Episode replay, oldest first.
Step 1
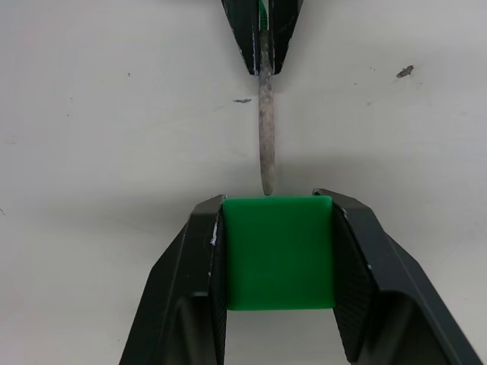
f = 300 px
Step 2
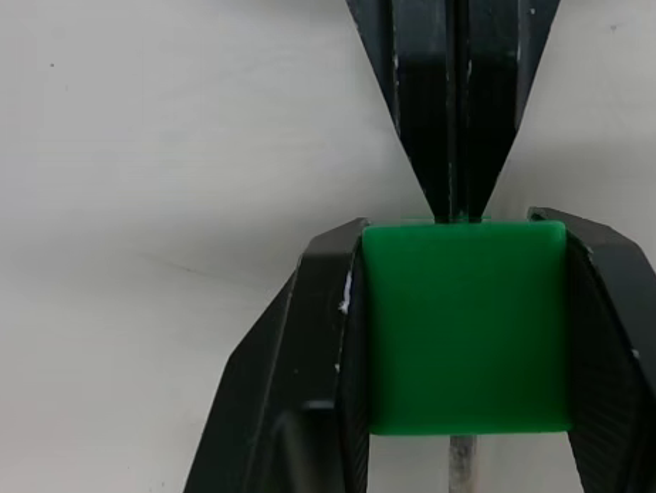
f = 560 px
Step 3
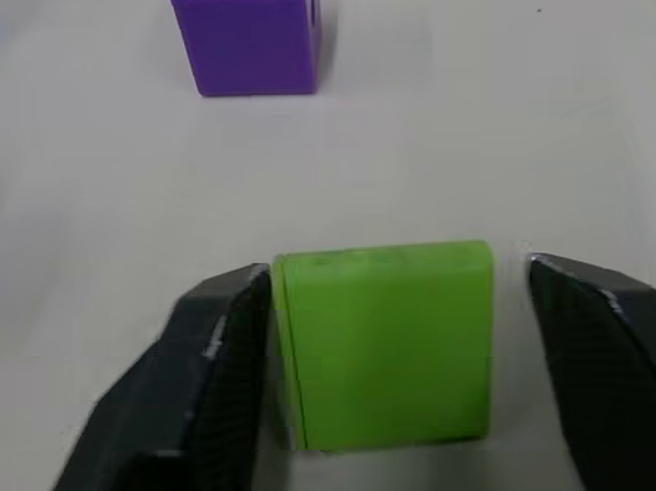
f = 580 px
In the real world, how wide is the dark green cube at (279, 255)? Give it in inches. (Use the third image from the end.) 1.1 inches
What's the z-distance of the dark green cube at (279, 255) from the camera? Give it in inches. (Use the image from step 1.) 3.0 inches
